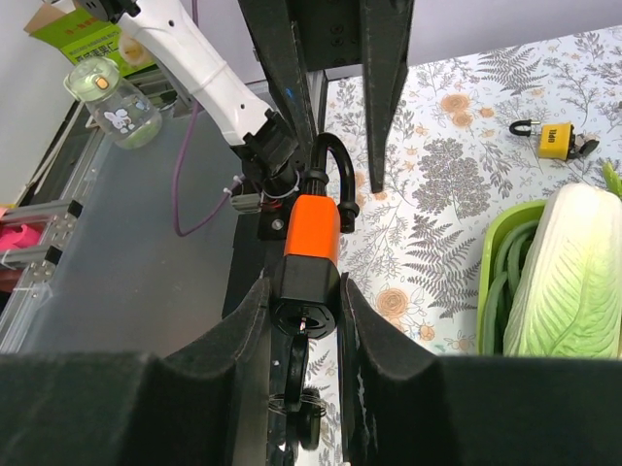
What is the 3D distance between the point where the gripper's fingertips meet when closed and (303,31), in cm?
12.4

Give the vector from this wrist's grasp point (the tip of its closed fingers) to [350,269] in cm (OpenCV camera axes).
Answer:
(5.6, 2.6, 38.5)

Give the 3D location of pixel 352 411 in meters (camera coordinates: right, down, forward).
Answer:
(0.010, 0.040, 0.088)

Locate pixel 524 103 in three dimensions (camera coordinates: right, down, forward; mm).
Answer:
(333, -209, 591)

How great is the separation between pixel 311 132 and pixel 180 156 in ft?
2.12

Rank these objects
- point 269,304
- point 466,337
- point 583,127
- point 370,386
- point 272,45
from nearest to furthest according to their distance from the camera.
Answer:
point 370,386 → point 269,304 → point 272,45 → point 466,337 → point 583,127

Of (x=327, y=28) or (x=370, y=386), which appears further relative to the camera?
(x=327, y=28)

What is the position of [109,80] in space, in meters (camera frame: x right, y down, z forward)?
(-0.391, -0.304, 0.731)

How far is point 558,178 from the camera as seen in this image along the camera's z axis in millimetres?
511

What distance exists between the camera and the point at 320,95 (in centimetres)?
73.9

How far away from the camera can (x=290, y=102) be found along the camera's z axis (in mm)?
162

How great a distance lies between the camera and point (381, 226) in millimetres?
554

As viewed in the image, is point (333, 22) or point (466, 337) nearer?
point (333, 22)

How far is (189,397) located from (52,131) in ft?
9.77

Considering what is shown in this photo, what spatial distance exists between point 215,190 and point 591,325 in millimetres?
584

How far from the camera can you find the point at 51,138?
7.909ft

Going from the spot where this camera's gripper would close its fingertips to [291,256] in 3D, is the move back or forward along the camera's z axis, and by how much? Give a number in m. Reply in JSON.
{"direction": "back", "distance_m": 0.025}

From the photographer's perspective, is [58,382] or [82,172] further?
[82,172]

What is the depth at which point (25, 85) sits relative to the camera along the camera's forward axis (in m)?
2.25

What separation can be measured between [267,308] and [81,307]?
0.67 metres

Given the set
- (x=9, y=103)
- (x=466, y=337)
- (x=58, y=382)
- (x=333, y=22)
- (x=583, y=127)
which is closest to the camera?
(x=58, y=382)

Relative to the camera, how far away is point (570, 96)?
0.57 meters

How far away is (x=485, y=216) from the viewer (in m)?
0.51

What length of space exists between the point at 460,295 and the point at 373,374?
17.66 inches

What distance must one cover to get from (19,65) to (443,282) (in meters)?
2.77

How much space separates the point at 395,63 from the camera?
15.3 centimetres

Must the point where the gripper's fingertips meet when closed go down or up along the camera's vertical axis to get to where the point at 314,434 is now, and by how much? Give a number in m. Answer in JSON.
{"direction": "down", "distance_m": 0.047}
